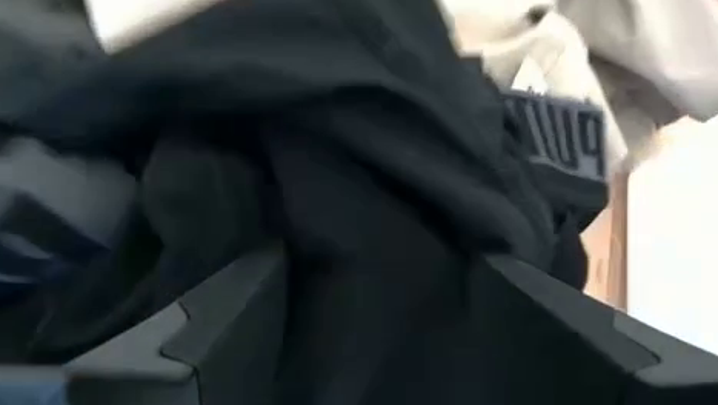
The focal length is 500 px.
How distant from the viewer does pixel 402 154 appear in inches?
4.33

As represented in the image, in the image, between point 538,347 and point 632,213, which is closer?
point 538,347

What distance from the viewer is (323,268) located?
0.11 metres

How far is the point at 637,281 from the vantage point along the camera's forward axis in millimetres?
322

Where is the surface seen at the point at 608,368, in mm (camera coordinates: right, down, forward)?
(31, 21, 64)

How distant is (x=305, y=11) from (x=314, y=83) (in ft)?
0.06

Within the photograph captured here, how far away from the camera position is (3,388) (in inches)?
1.32

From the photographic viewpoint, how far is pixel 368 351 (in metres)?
0.11

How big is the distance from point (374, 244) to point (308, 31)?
0.05 meters

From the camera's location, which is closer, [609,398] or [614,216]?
[609,398]

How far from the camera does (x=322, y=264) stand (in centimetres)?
10.9

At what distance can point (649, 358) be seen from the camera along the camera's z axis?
6.3cm

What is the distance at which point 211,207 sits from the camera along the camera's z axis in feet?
0.38

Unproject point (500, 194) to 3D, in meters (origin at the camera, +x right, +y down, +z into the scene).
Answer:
(0.031, -0.002, 0.113)

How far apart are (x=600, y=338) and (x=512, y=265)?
0.090 ft

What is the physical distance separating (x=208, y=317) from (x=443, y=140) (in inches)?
2.61

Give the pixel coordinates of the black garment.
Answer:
(348, 145)

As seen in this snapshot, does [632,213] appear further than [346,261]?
Yes
